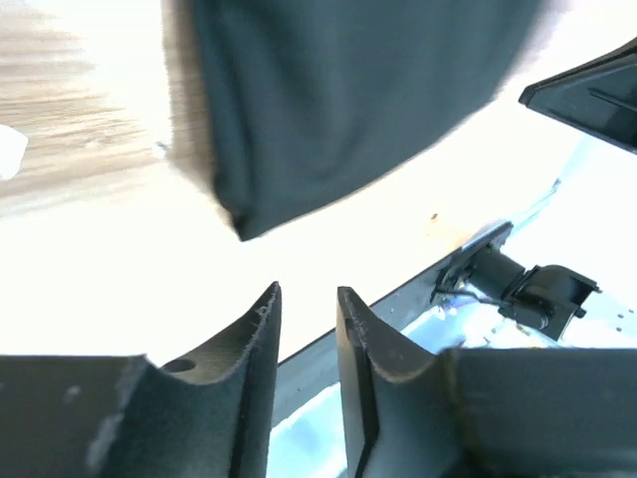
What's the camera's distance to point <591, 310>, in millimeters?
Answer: 454 mm.
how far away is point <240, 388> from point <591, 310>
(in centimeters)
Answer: Around 51.5 cm, point to point.
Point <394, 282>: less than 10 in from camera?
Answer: no
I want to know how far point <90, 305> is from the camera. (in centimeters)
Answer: Looks like 16.4 cm.
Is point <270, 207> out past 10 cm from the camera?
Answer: yes
